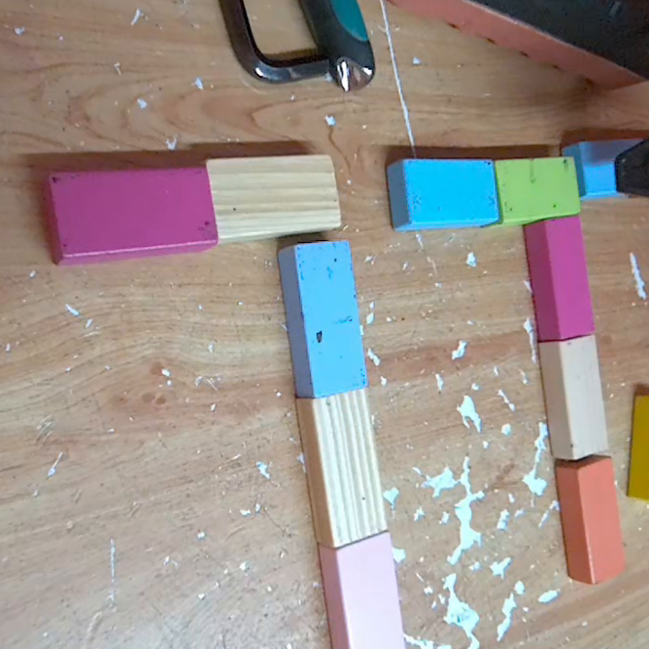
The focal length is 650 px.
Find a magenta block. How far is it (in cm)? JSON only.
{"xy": [117, 213], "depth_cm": 23.4}
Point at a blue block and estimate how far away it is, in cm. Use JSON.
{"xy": [317, 265], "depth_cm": 27.3}
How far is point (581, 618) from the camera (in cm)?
36.3
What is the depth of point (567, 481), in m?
0.352
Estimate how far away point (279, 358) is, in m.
0.279
